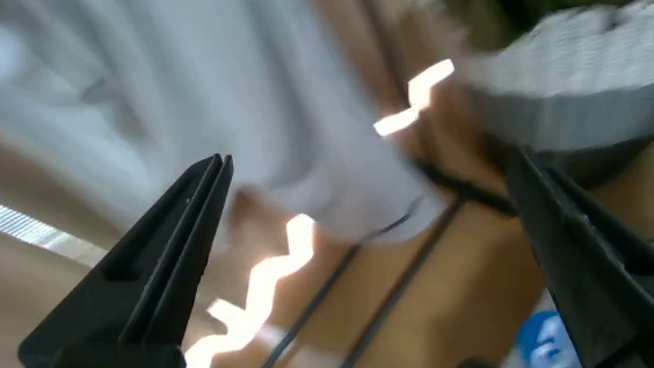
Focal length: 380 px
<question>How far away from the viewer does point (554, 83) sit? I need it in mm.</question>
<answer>About 565 mm.</answer>
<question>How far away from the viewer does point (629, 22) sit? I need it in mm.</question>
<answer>About 474 mm.</answer>
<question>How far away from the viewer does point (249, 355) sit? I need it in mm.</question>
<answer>About 953 mm.</answer>
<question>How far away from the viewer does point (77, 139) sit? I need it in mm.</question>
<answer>About 471 mm.</answer>
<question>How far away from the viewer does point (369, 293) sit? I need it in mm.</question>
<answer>About 900 mm.</answer>
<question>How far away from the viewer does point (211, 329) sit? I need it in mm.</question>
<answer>About 947 mm.</answer>
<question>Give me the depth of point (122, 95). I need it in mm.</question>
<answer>About 355 mm.</answer>
